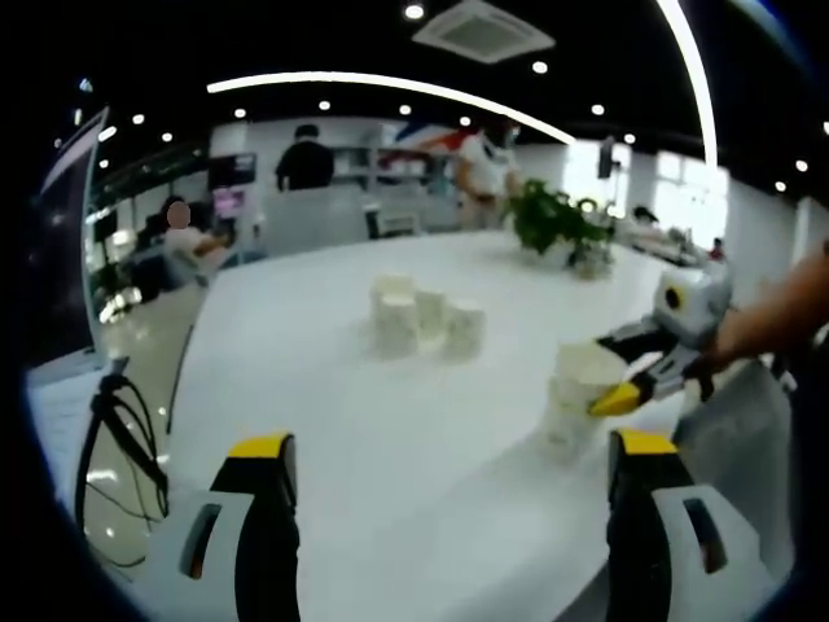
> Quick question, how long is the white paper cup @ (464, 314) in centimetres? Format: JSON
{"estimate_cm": 8.8}
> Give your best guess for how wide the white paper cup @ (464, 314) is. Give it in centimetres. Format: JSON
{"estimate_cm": 5.3}
